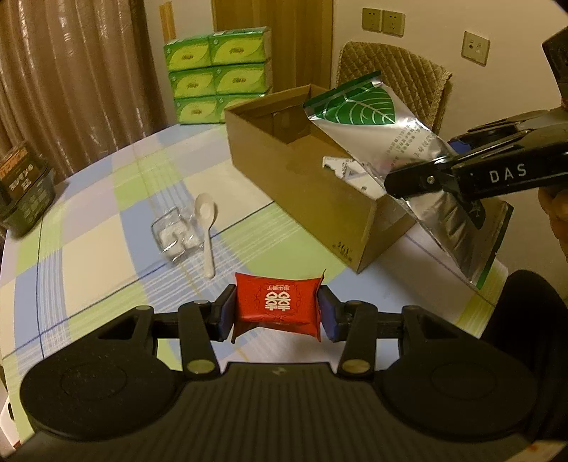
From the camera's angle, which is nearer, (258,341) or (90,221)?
(258,341)

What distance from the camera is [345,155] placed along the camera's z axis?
0.53 meters

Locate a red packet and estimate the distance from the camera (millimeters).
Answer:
(279, 306), 136 millimeters

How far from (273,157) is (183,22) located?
749 mm

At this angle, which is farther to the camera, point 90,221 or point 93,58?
point 93,58

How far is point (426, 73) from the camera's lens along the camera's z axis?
0.59 metres

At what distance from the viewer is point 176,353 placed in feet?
0.88

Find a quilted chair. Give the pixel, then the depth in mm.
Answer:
(394, 75), 678 mm

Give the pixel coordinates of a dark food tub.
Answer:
(25,188)

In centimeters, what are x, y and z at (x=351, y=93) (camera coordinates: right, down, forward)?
(6.0, -11.3, 19.9)

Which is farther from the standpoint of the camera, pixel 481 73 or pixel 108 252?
pixel 481 73

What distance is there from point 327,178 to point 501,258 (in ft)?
2.87

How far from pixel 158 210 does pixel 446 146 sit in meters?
0.43

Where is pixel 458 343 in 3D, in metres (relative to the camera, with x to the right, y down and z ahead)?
(0.053, 0.034, 0.061)

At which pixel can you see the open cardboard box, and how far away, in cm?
(302, 178), 32.6 cm

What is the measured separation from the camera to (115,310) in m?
0.30

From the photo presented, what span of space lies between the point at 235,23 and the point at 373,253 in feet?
2.30

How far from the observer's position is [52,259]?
35.2 centimetres

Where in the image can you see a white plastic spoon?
(206,227)

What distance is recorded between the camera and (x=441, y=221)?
0.17 m

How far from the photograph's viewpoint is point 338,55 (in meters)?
0.85

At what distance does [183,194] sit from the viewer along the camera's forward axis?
455 mm
